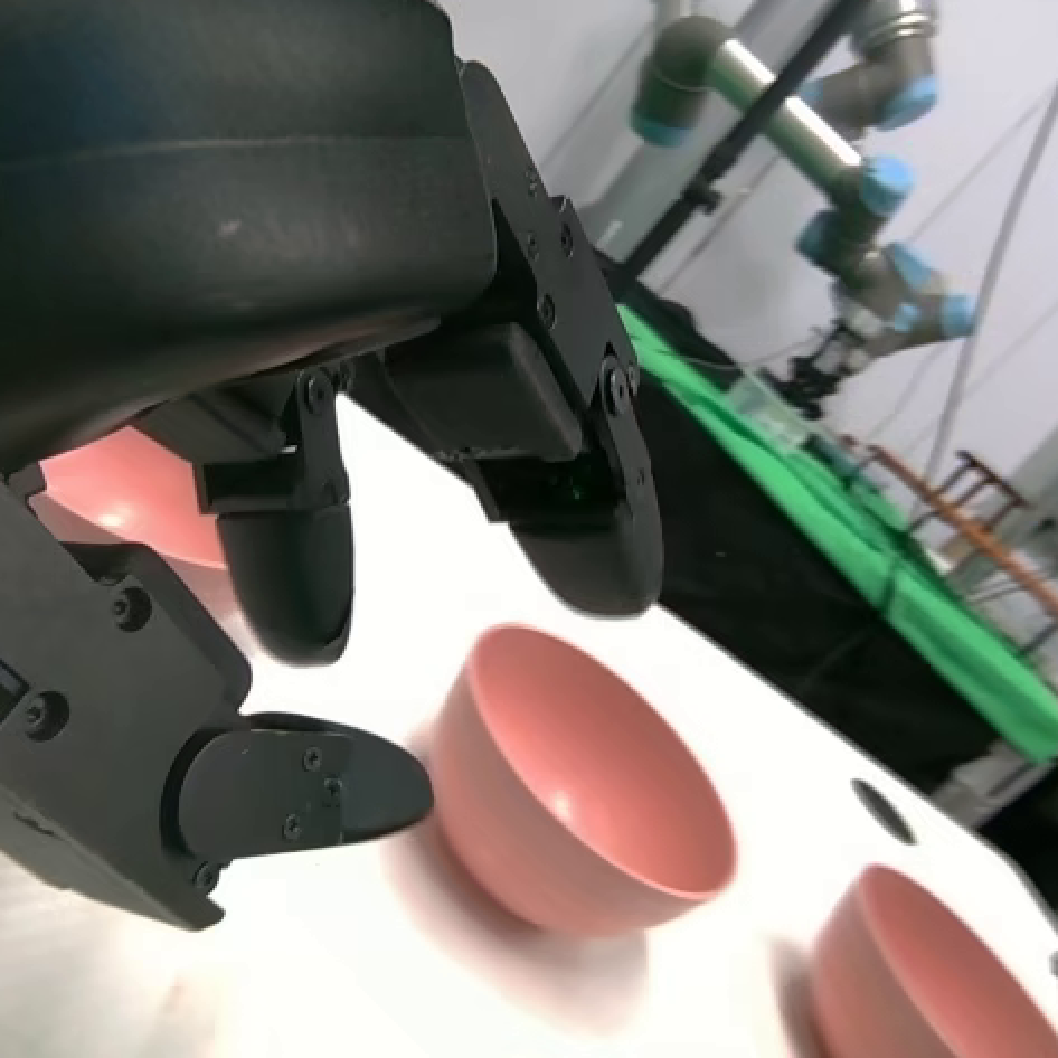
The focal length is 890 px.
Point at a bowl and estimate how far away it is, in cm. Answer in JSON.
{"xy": [598, 799], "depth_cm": 33.9}
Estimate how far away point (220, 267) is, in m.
0.062
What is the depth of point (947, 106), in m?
1.964
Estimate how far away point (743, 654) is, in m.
1.055
